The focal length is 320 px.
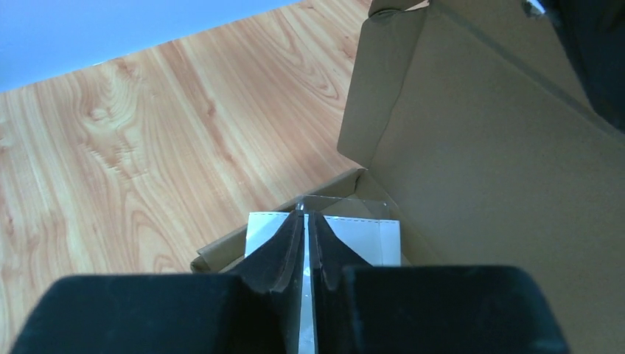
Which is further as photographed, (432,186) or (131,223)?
(131,223)

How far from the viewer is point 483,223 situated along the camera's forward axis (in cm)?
16.2

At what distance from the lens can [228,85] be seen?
12.48 inches

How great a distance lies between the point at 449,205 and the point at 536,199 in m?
0.048

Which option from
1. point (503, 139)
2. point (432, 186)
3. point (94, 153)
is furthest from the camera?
point (94, 153)

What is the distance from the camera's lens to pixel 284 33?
1.189ft

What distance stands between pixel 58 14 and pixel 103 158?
6.70 inches

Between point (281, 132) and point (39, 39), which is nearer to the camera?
point (281, 132)

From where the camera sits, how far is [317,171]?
0.904 feet

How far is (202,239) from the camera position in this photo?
23.8cm

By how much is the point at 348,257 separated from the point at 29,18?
0.396m

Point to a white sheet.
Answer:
(361, 235)

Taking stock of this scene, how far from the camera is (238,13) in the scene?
0.376 meters

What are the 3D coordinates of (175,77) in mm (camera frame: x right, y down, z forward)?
(-135, -98, 317)

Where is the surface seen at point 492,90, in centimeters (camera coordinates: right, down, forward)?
(7.5, -3.5, 12.9)

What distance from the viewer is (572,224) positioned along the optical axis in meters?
0.125

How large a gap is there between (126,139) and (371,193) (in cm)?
21.7

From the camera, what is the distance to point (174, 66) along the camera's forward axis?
12.80 inches
